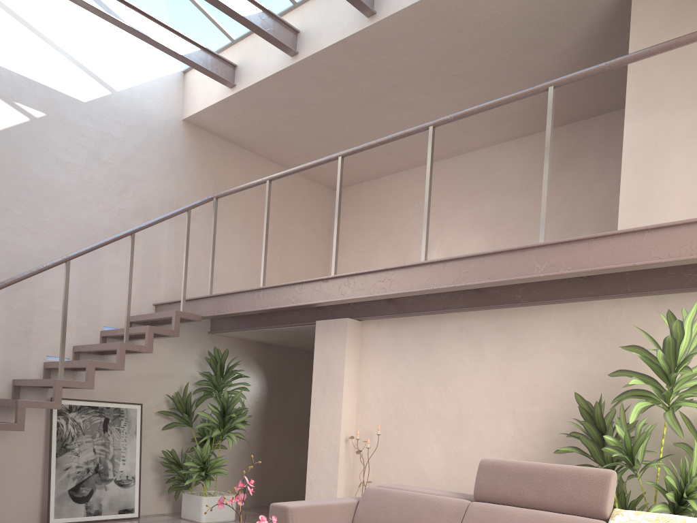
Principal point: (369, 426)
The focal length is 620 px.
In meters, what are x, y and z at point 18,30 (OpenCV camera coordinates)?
(-3.09, -3.48, 5.42)

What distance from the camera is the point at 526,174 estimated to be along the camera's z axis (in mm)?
6530

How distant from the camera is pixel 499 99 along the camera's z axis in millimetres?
3873

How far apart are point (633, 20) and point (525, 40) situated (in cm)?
103

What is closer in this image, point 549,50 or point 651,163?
point 651,163

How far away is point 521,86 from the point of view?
5.62 m

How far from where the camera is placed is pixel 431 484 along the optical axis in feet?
16.3

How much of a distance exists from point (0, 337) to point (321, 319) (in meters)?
2.84

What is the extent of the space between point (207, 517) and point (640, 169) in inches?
190

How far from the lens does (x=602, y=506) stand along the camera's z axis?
10.3ft

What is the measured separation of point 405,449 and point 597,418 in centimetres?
182

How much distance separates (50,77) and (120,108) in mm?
667

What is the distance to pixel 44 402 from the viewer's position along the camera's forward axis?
15.9 feet

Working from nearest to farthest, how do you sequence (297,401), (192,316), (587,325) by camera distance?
(587,325) < (192,316) < (297,401)

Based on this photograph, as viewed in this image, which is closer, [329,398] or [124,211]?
[329,398]

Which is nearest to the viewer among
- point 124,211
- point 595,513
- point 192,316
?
point 595,513

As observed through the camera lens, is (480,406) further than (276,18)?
No

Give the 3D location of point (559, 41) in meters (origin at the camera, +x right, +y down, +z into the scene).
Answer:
(1.52, -3.08, 4.94)

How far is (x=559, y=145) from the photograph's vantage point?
6300mm

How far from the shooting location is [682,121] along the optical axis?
392 cm

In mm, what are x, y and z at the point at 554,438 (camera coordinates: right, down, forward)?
(1290, 87, 4302)

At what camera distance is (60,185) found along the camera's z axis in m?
5.75

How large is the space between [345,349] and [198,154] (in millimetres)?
3207
